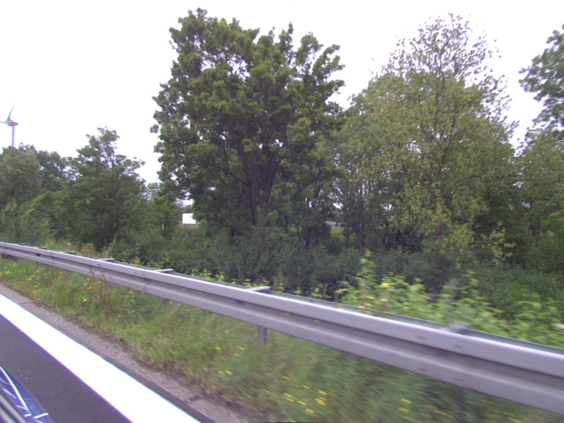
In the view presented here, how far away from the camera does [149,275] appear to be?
4846 cm

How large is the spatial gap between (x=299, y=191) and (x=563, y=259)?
27.3 meters

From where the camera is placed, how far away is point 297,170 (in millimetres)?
11936

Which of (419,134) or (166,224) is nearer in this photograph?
(419,134)

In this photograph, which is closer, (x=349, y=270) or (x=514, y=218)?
(x=349, y=270)

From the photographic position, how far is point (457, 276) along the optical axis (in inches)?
740

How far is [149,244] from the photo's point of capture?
2014 inches

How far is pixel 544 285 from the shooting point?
76.1 ft

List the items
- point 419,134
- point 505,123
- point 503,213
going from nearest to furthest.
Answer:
point 505,123, point 419,134, point 503,213

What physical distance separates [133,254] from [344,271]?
37.4 meters

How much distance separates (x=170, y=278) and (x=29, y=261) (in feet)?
106

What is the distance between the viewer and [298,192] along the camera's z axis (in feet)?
42.0

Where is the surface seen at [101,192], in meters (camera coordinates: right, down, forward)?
(-14.29, -1.48, 28.23)

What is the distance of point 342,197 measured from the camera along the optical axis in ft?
149

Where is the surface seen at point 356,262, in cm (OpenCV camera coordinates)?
(538, 360, 2522)

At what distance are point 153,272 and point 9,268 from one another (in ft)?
129

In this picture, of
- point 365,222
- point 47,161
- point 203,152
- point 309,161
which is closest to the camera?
point 309,161

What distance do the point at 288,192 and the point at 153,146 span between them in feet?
48.3

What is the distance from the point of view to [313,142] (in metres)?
11.3

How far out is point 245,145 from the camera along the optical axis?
33.5 ft

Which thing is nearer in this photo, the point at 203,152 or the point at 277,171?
the point at 203,152

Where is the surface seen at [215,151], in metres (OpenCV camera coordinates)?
(-1.87, -1.64, 10.02)

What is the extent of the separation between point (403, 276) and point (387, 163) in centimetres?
801
